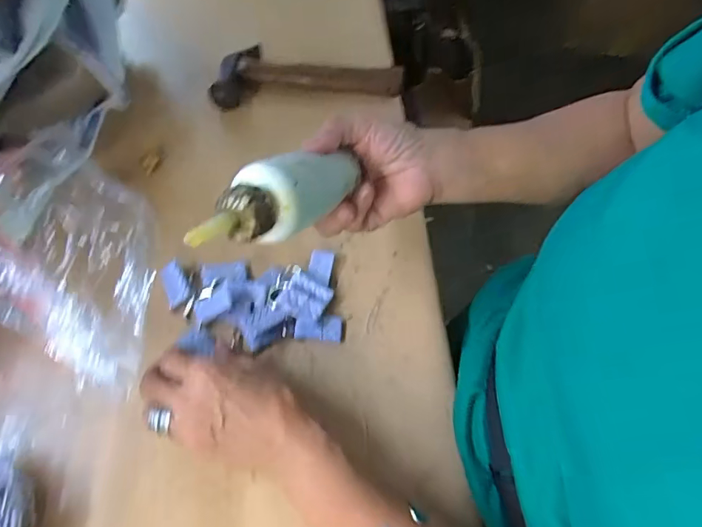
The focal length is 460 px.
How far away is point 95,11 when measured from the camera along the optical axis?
397 millimetres

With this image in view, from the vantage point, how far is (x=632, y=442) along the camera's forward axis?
21.9 centimetres

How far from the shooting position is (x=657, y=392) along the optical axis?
0.214 metres

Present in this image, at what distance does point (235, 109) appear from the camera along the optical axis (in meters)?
0.484

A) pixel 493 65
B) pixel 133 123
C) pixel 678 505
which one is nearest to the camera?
pixel 678 505

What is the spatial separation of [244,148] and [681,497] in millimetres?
441

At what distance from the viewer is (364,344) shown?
1.237 ft

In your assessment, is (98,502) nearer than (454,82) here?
Yes

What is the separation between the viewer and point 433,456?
1.093 feet

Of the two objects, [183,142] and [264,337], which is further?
[183,142]

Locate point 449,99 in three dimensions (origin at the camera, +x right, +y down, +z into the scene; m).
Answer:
(0.251, -0.423, 1.212)

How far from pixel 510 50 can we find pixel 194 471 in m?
1.819

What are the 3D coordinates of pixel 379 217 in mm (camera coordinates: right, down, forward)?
(19, -32, 327)

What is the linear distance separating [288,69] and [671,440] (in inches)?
18.42

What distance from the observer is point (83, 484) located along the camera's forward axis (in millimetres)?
312

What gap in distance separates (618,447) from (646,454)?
0.046 feet

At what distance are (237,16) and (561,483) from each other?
3.133 ft

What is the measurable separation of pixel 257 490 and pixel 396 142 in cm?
25.5

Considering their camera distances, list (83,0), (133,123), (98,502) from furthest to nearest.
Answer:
1. (133,123)
2. (83,0)
3. (98,502)

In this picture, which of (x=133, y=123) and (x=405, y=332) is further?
(x=133, y=123)

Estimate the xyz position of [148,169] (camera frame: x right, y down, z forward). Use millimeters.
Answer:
(-200, -93, 444)

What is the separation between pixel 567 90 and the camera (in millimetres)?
1497

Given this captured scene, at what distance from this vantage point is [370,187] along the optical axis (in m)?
0.304
